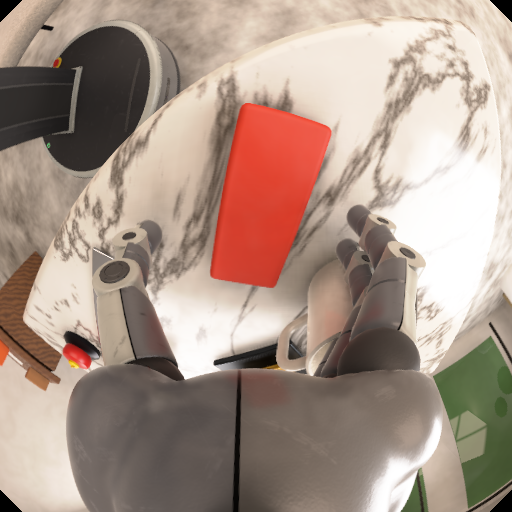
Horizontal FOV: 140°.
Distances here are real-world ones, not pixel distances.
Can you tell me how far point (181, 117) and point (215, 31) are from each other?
843 millimetres

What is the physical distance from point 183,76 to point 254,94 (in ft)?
2.620

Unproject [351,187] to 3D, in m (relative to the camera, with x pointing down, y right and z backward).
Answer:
(-0.057, 0.080, -0.156)

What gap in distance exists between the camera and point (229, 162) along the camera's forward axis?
122 millimetres

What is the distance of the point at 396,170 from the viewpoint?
0.472ft

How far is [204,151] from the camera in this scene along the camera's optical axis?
138 millimetres

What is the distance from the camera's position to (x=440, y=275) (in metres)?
0.222

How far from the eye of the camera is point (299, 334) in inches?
10.80

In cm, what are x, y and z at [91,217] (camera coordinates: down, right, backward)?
(-3.9, -16.6, -16.2)

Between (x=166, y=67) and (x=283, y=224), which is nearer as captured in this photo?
(x=283, y=224)

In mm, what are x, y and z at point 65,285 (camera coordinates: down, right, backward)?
(44, -285, -218)

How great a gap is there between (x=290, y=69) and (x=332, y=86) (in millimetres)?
33

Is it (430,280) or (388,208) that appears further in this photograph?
(430,280)

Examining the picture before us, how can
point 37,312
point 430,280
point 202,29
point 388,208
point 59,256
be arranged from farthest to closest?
point 202,29 → point 37,312 → point 430,280 → point 59,256 → point 388,208

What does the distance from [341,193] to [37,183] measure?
158.5cm

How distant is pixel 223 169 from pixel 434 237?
24.4cm

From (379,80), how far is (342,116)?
50 mm

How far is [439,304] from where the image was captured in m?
0.265

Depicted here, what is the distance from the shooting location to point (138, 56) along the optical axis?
1.100ft

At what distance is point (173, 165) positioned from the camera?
0.143 metres

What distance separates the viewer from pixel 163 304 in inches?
9.20

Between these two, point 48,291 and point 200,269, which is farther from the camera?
point 48,291

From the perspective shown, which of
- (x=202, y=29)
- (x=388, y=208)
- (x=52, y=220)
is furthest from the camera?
(x=52, y=220)
